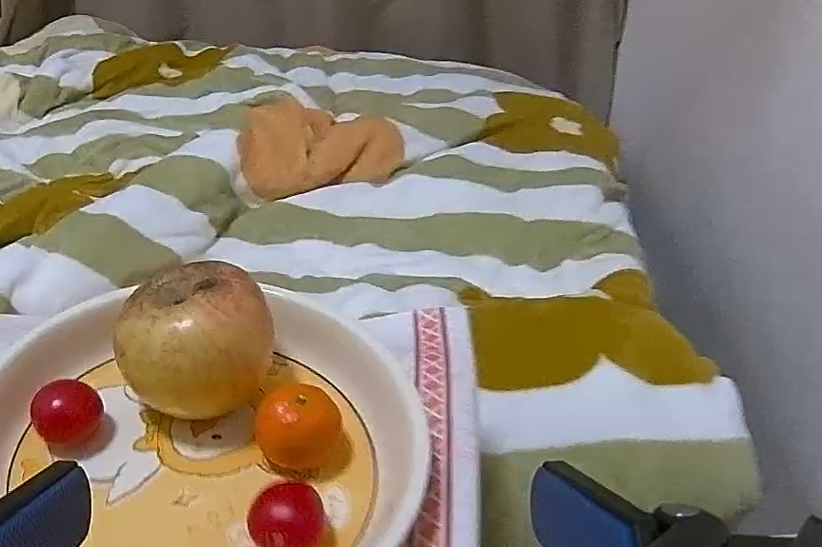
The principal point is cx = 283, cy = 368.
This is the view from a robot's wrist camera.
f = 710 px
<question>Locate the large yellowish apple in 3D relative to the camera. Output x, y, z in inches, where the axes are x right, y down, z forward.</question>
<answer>(-1.7, 0.4, 11.3)</answer>
